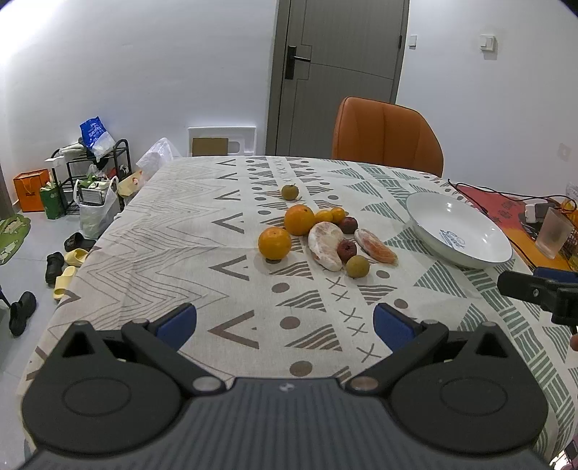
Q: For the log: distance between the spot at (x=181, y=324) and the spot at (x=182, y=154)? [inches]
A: 71.0
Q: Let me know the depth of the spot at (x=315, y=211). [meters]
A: 0.400
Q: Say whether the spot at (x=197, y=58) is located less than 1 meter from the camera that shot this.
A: No
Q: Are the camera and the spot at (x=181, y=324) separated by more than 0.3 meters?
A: No
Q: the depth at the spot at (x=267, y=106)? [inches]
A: 62.3
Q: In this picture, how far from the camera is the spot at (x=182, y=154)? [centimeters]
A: 167.3
